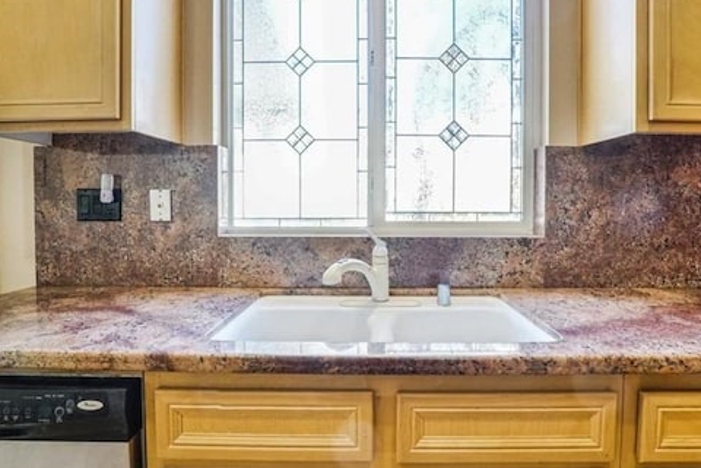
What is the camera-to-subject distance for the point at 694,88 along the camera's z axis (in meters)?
1.43

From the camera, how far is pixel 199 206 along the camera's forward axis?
1.86m

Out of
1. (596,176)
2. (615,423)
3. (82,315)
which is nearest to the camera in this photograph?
(615,423)

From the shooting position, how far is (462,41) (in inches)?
74.6

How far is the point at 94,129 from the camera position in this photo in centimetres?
152

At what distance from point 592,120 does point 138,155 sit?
144cm

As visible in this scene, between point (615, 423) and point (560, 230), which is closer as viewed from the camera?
point (615, 423)

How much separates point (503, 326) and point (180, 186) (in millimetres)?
1119

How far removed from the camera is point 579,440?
1080mm

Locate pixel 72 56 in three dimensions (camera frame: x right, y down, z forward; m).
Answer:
(-0.72, -0.46, 1.50)

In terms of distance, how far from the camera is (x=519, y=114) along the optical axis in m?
1.90

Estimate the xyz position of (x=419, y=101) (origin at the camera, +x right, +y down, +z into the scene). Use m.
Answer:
(0.24, -0.44, 1.90)

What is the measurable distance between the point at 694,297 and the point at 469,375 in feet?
3.24

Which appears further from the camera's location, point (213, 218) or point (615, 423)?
point (213, 218)

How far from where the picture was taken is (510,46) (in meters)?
1.89

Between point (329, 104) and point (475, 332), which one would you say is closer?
point (475, 332)

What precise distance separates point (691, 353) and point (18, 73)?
1.74 m

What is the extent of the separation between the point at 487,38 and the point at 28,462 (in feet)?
5.71

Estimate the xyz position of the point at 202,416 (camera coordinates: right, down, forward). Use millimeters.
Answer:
(-295, 363, 1111)

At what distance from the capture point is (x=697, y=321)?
1331 mm

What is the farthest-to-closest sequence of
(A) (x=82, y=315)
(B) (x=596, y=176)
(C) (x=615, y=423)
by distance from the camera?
(B) (x=596, y=176) → (A) (x=82, y=315) → (C) (x=615, y=423)

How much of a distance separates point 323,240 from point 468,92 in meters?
0.70

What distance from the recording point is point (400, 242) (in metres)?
1.84
